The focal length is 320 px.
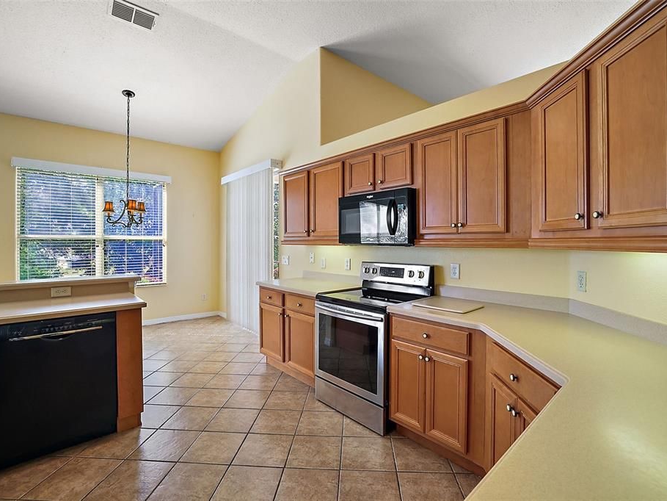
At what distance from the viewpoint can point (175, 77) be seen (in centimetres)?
407

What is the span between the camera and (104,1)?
303 centimetres

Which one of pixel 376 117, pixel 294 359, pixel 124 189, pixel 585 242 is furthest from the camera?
pixel 124 189

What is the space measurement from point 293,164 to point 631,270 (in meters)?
3.49

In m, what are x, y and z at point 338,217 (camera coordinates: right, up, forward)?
(0.05, 0.32, 3.06)

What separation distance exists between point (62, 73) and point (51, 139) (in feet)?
4.17

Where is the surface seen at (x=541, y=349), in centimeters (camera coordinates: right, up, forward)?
(88, -42, 133)

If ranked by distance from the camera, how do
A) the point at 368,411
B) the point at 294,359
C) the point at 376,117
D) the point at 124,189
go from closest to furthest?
the point at 368,411 → the point at 294,359 → the point at 376,117 → the point at 124,189

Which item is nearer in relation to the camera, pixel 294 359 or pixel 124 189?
pixel 294 359

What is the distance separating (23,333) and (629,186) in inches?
125

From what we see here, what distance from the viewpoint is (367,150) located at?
278cm

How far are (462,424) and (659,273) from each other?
4.02 feet

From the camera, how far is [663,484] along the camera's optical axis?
1.90ft

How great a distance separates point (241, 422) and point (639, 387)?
8.05ft

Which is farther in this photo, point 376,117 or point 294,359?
point 376,117

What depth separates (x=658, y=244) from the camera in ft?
3.34

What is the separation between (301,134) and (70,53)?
2.55 m

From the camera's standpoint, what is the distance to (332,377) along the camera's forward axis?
2.66 m

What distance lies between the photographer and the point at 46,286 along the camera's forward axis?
255 cm

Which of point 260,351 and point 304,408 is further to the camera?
point 260,351

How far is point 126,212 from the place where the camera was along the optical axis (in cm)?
525

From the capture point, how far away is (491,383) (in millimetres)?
1649

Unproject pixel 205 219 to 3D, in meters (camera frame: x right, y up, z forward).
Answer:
(-2.35, 0.57, 6.03)
